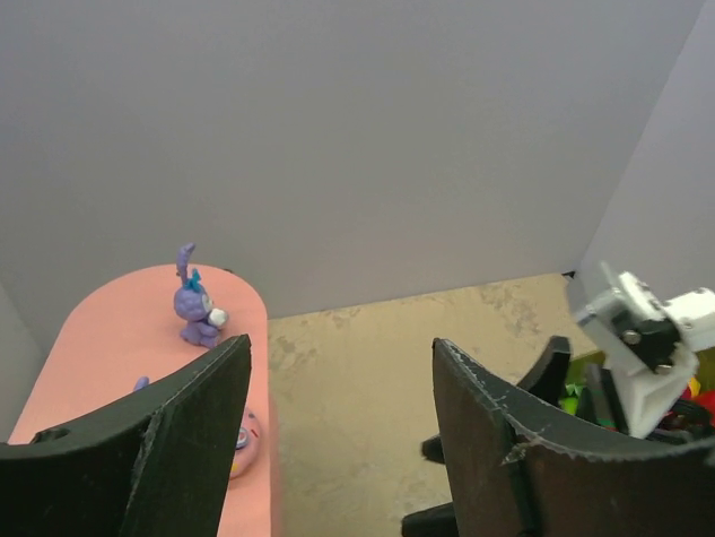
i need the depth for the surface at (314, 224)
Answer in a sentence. The estimated depth of the surface at (314, 224) from the camera is 80.6 centimeters.
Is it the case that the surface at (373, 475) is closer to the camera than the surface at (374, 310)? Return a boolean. True
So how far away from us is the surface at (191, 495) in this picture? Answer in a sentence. The picture puts the surface at (191, 495) at a depth of 9.6 centimeters.
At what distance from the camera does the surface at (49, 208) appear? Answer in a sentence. From the look of it, the surface at (49, 208) is 65.3 centimeters from the camera.
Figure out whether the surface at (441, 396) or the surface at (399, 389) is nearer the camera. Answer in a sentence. Comparing how far the surface at (399, 389) and the surface at (441, 396) are from the camera, the nearer is the surface at (441, 396).
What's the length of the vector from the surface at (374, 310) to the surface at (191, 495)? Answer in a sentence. The distance separating the surface at (374, 310) and the surface at (191, 495) is roughly 86.4 centimeters.
